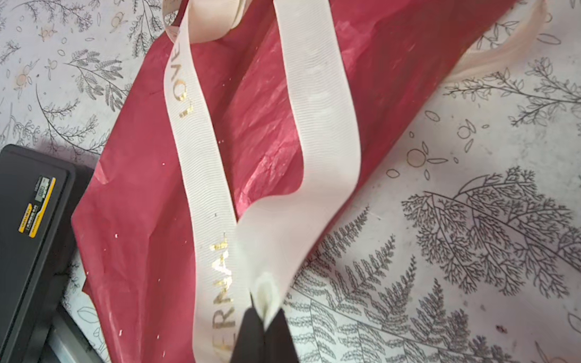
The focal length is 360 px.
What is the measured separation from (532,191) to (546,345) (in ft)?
0.194

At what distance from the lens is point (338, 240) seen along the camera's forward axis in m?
0.198

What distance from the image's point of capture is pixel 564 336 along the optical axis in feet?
0.540

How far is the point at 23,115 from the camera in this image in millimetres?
300

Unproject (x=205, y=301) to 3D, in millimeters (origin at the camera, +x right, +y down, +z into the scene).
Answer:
(-38, 48, 165)

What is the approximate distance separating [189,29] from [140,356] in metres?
0.155

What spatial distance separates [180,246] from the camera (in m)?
0.191

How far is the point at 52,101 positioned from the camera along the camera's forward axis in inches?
11.41

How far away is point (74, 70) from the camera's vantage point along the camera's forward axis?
0.287 metres

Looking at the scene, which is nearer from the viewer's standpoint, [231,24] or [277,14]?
[277,14]

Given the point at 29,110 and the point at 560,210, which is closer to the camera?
the point at 560,210

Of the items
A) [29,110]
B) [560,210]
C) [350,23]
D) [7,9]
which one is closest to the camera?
[350,23]

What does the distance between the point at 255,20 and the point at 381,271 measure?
0.134 m

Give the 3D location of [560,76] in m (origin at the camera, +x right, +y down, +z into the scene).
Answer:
(0.127, -0.048, 0.174)

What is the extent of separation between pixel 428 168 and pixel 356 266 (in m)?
0.060

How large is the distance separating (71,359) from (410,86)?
260mm

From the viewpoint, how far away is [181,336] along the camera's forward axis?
18.1 centimetres

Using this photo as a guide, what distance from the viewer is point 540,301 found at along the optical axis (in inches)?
6.62

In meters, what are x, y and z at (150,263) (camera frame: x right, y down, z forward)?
(-0.076, 0.040, 0.195)

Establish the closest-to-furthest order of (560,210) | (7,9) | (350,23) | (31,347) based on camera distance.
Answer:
(350,23)
(560,210)
(31,347)
(7,9)

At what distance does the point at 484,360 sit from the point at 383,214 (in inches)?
2.71

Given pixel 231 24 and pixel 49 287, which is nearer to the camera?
pixel 231 24

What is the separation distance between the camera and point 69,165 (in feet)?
0.786
